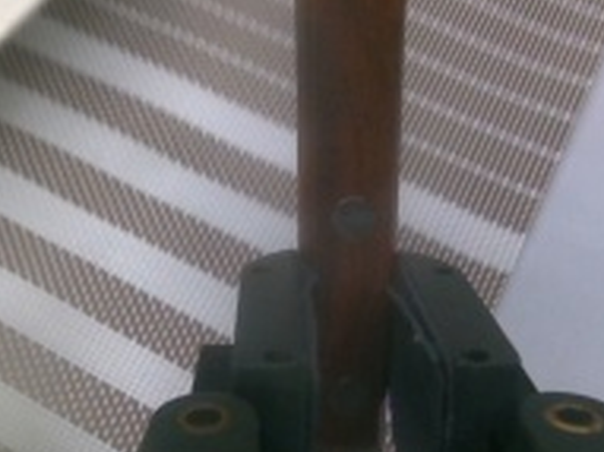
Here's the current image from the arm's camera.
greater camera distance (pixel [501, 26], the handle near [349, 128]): pixel [501, 26]
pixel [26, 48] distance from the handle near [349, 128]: 14.3 cm
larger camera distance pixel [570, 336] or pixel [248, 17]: pixel [248, 17]
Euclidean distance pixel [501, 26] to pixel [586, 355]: 9.4 cm
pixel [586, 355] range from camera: 15.8 cm
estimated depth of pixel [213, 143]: 17.9 cm
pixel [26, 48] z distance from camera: 19.0 cm
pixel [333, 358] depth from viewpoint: 8.8 cm
